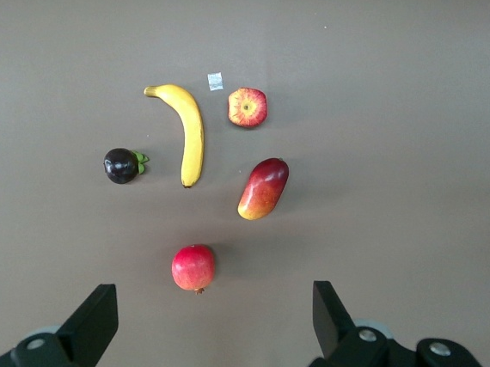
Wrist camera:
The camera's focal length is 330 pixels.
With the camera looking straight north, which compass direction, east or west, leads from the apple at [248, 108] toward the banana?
West.
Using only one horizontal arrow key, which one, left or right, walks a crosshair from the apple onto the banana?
Left.
